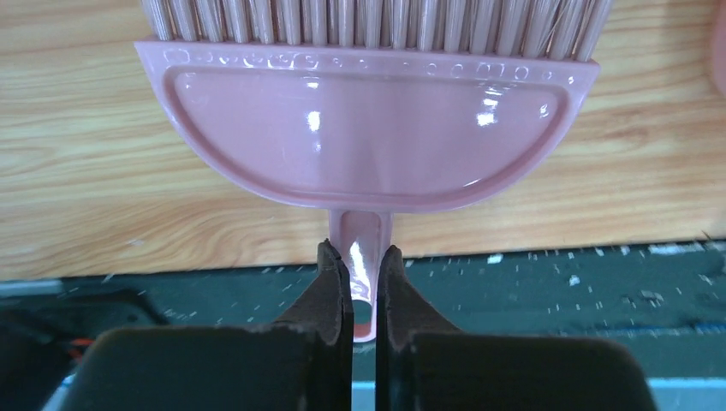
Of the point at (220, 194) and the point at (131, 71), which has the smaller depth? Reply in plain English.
the point at (131, 71)

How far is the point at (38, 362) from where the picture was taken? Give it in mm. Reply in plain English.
Roughly 229 millimeters from the viewpoint.

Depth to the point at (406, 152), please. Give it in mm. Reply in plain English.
Its depth is about 112 millimeters.

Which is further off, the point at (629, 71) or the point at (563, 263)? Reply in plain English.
It's the point at (563, 263).

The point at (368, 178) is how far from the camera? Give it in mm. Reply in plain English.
Its depth is about 118 millimeters.

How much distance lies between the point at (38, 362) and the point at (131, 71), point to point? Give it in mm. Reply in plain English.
Straight line: 210 millimeters.

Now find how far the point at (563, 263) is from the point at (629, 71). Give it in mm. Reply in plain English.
Approximately 93 millimeters.

